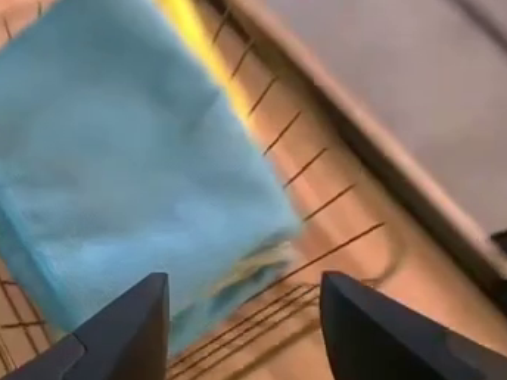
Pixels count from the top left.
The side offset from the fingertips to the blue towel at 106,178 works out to 0.065 meters to the left.
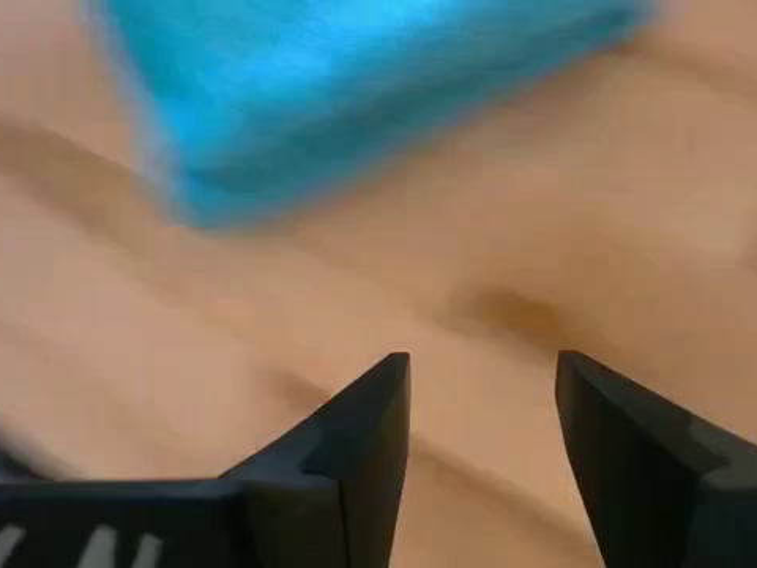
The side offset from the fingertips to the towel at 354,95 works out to 0.037 meters to the left.
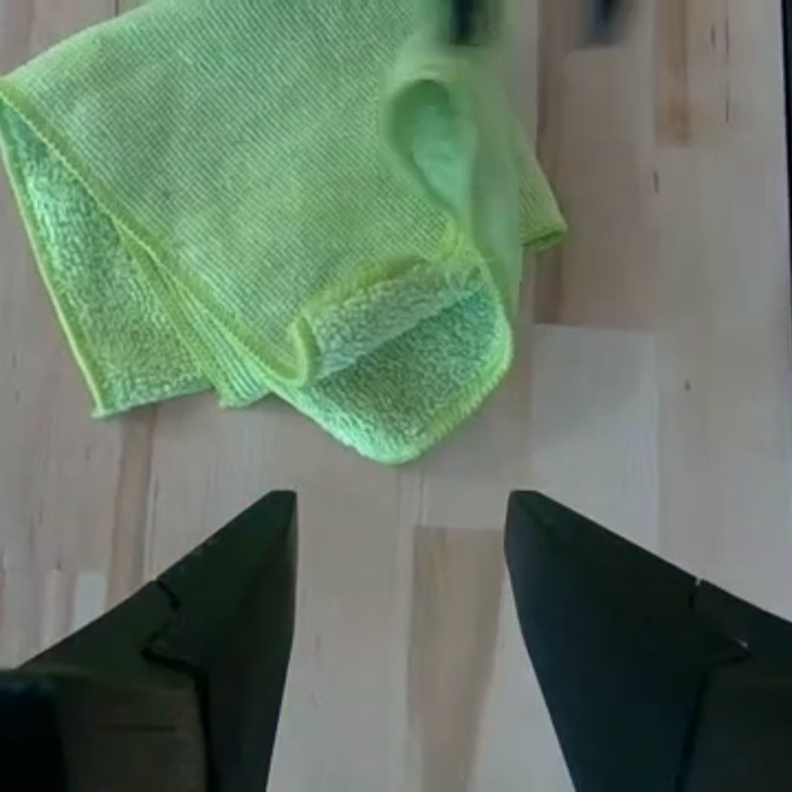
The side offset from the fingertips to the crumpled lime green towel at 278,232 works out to 0.033 meters to the left.
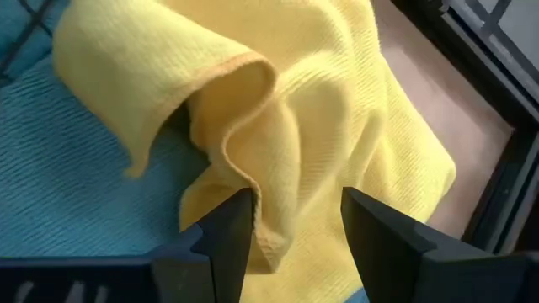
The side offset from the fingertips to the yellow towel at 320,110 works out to 0.010 meters to the right.
